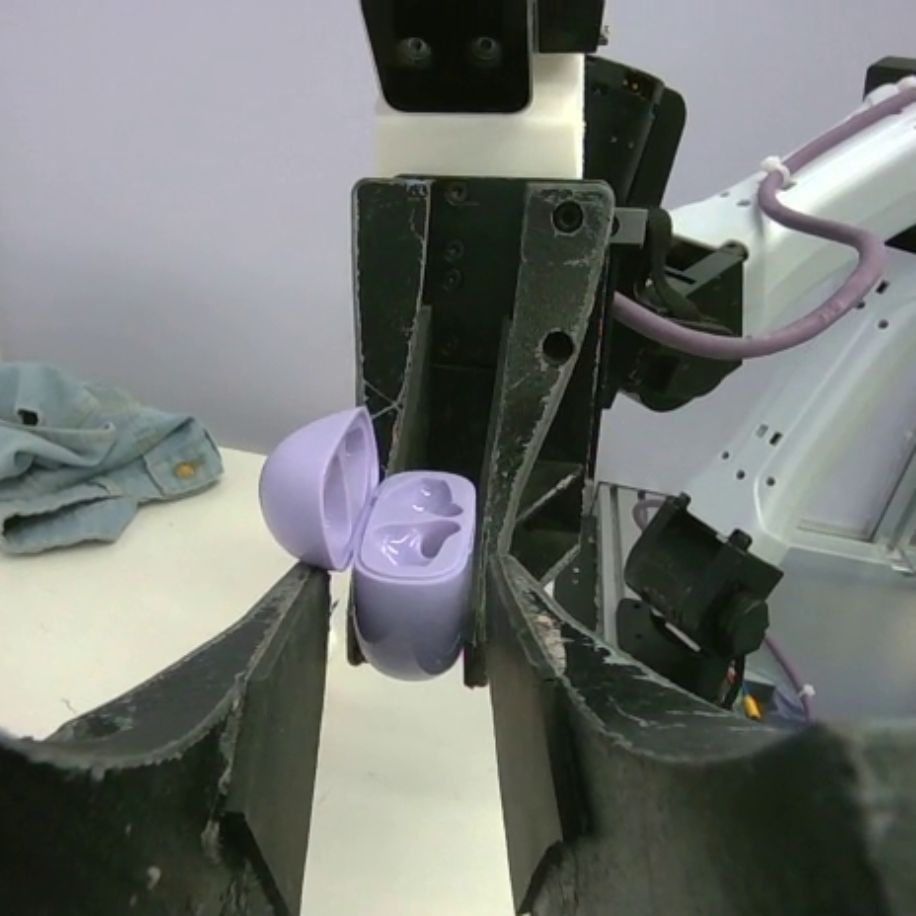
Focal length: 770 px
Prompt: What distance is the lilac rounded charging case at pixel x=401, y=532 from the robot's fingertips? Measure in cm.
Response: 0.8cm.

